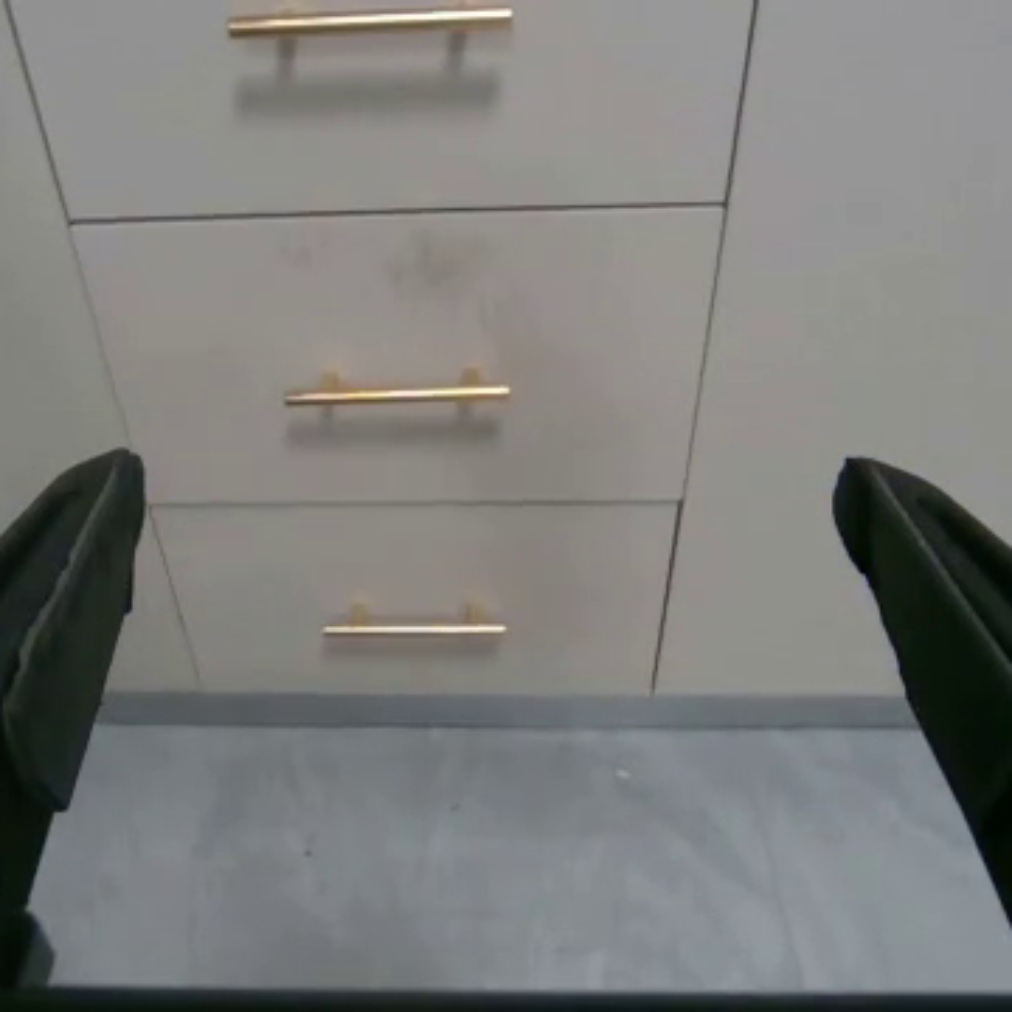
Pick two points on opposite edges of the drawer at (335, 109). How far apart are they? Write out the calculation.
True size ≈ 39.5 cm
Endpoints: (40, 109), (735, 109)
Apparent size = 735 − 40 = 695 px
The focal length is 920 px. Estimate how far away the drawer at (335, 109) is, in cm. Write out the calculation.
Depth = focal length × true size / apparent size = 920 × 39.5 / 695 = 52.3 cm
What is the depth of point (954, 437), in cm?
65.6
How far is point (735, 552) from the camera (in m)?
0.732
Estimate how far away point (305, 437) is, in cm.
66.7
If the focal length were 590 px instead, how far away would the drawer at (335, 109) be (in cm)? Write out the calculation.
Depth = focal length × true size / apparent size = 590 × 39.5 / 695 = 33.5 cm
